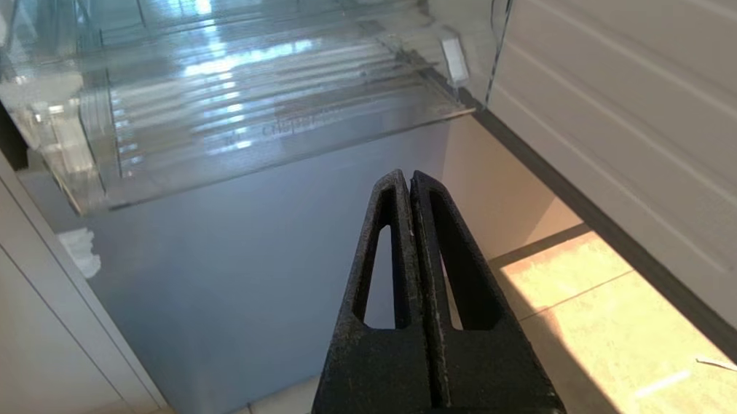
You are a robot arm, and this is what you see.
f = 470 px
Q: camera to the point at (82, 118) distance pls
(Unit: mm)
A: ~381 millimeters
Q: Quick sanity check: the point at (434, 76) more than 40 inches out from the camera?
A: nope
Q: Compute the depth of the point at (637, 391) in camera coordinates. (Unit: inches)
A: ~45.5 inches
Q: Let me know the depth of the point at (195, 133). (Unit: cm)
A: ~43.6 centimeters
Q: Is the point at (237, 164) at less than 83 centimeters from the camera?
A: yep
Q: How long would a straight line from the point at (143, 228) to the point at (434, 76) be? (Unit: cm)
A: ~47.1 centimeters
